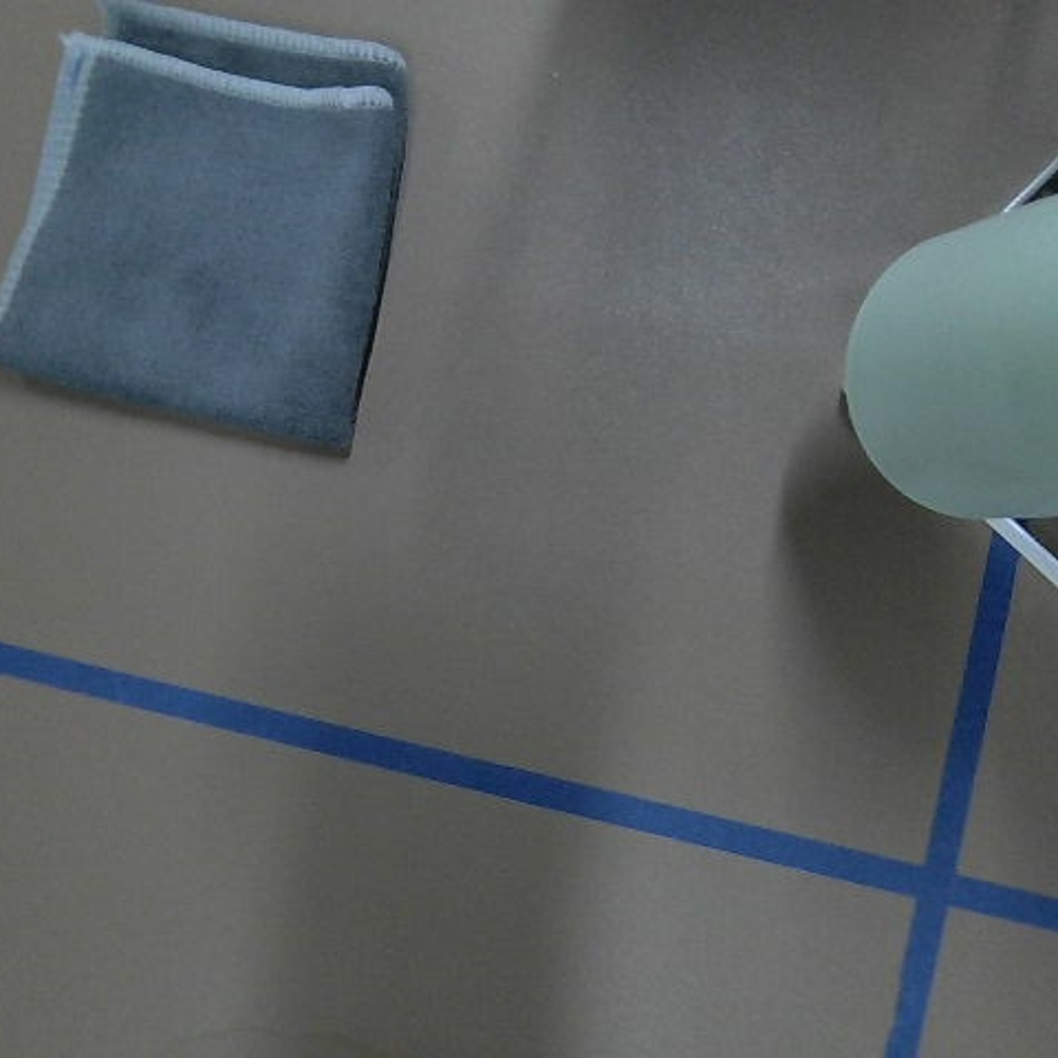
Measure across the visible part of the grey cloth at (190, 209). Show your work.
Real size ≈ 12.4 cm
Edges: (39, 174), (387, 255)
Size in pixels = √((387 - 39)² + (255 - 174)²) = 357 px
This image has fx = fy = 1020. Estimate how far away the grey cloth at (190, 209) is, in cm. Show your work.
Depth = focal length × real size / size in pixels = 1020 × 12.4 / 357 = 35.4 cm
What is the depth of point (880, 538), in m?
0.328
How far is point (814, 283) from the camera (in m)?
0.338
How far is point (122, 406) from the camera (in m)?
0.343
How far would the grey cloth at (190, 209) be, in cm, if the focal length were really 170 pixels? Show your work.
Depth = focal length × real size / size in pixels = 170 × 12.4 / 357 = 5.9 cm
